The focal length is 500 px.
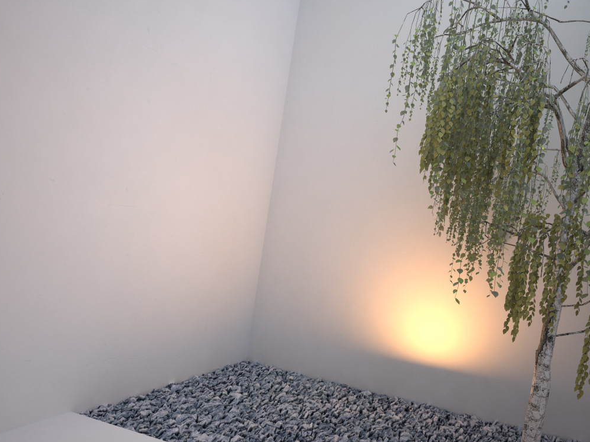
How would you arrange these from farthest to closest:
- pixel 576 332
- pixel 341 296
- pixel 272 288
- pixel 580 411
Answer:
pixel 272 288
pixel 341 296
pixel 580 411
pixel 576 332

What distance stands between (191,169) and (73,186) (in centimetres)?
77

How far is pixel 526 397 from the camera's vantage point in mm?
3062

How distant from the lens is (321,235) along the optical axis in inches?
157

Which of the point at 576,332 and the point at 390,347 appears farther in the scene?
the point at 390,347

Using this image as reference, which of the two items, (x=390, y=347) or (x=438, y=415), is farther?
(x=390, y=347)

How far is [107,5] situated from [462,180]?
6.71 ft

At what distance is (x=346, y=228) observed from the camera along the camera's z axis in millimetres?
3873

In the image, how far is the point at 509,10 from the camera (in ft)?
10.9

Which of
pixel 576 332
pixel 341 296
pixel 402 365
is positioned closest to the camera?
pixel 576 332

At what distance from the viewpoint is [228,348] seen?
13.3ft

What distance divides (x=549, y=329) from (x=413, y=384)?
1259mm

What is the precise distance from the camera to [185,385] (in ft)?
11.8

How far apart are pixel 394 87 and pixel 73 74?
2.00 m

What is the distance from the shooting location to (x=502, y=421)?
10.3ft

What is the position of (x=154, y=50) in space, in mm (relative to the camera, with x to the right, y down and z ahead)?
(-759, -941, 3157)

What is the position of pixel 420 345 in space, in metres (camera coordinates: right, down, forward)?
(0.91, 0.91, 3.49)

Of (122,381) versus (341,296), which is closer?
(122,381)

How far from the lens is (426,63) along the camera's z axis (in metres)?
2.59

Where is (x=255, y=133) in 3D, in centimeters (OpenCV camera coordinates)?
(-29, -65, 398)

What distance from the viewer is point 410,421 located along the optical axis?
3.12 m

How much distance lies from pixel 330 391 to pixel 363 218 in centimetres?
131

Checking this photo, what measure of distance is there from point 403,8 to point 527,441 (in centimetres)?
315
